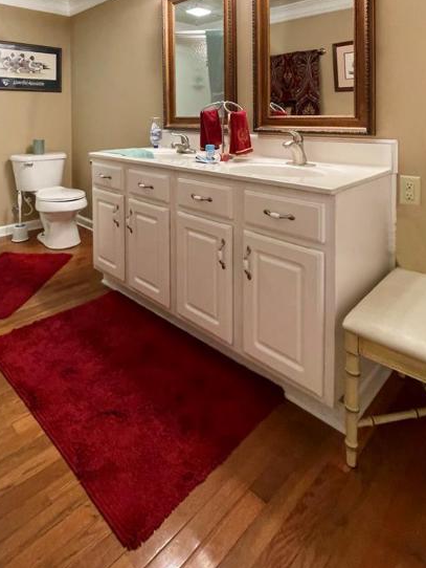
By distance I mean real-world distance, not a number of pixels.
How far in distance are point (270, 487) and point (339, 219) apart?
89 cm

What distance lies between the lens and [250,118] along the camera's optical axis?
2.46 metres

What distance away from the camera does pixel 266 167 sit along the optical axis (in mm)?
2107

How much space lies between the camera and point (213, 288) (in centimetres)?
203

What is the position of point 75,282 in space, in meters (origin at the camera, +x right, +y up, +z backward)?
(-0.92, 0.01, -3.13)

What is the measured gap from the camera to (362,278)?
67.6 inches

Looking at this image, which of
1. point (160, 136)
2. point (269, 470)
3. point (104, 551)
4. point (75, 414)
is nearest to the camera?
point (104, 551)

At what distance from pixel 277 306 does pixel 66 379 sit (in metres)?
0.98

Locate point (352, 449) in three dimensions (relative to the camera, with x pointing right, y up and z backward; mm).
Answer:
(445, -526, -1468)

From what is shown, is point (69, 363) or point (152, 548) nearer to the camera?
point (152, 548)

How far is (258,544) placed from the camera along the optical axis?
124 centimetres

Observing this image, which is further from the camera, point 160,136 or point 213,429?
point 160,136

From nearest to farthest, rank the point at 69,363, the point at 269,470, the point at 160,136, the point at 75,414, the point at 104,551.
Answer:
the point at 104,551 → the point at 269,470 → the point at 75,414 → the point at 69,363 → the point at 160,136

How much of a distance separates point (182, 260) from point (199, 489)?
1073 mm

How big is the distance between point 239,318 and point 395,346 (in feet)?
2.42

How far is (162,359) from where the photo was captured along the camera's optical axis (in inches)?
85.1

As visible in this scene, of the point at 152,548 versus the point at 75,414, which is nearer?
the point at 152,548

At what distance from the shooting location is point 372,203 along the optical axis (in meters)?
1.75

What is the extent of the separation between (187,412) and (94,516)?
0.54 metres

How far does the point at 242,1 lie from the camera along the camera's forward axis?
2.39 m

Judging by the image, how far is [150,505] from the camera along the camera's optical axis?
4.48 feet

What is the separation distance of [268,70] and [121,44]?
5.50 feet

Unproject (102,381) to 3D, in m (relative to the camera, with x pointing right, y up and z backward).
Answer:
(-0.47, -0.42, -1.99)
